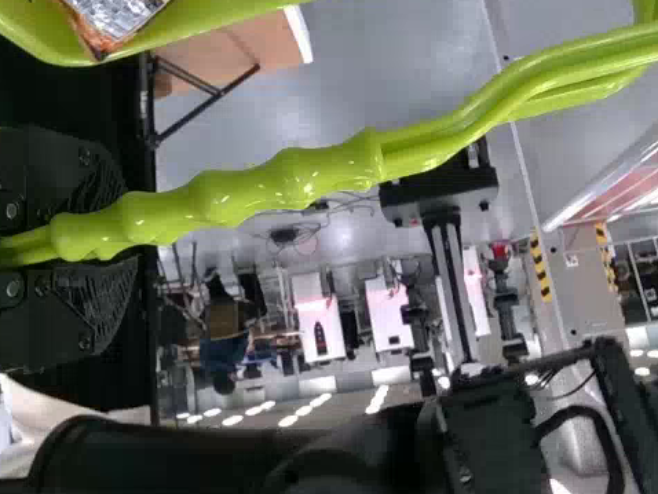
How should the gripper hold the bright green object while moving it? Firmly, around its bumpy section.
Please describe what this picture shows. The picture shows, upside down, black gripper jaws around a lime-green handle in a large indoor workspace with a grey floor, equipment and rows of ceiling lights.
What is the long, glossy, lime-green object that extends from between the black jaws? It is a handle with a bumpy grip.
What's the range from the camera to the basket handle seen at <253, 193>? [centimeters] 15.4 cm
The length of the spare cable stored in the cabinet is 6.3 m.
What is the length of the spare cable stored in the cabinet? The spare cable is 6.3 m long.
